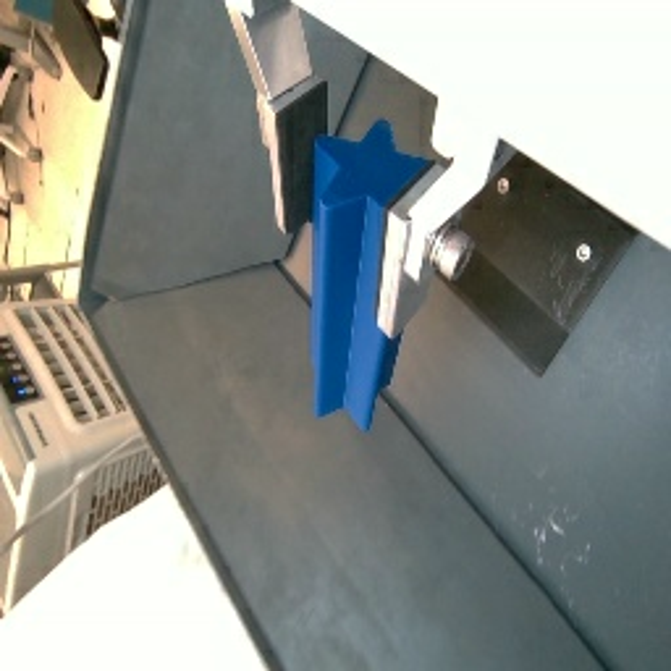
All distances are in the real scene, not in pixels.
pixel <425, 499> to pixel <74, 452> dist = 0.742 metres
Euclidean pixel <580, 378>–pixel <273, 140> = 0.314 metres
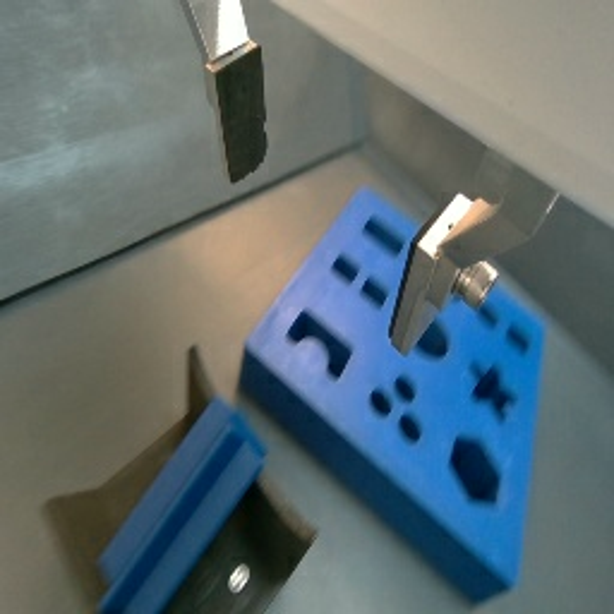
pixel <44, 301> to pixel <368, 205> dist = 0.326 metres
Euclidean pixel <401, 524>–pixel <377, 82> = 0.469 metres
